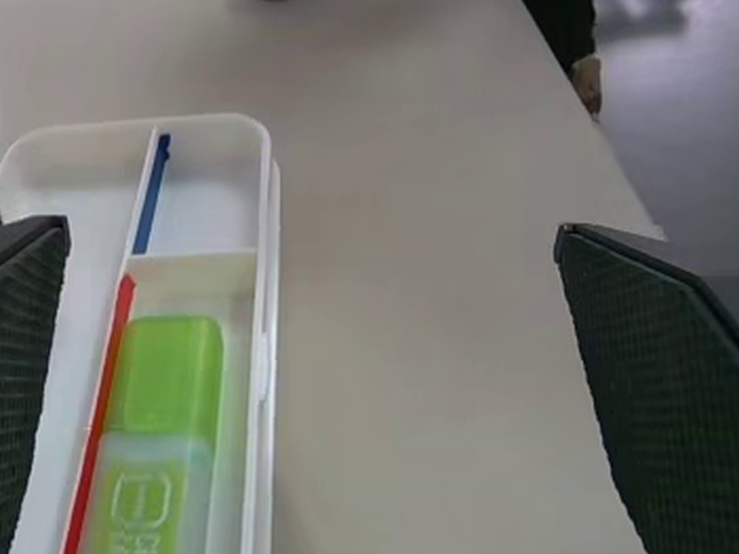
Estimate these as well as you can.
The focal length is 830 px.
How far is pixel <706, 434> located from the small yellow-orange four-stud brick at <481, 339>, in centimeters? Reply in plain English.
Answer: This photo doesn't show any small yellow-orange four-stud brick.
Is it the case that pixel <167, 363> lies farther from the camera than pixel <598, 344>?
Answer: yes
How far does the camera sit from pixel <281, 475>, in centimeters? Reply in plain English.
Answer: The distance between the lens and pixel <281, 475> is 17.7 centimeters.
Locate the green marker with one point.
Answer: <140, 517>
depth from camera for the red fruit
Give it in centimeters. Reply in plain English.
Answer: This photo doesn't show any red fruit.
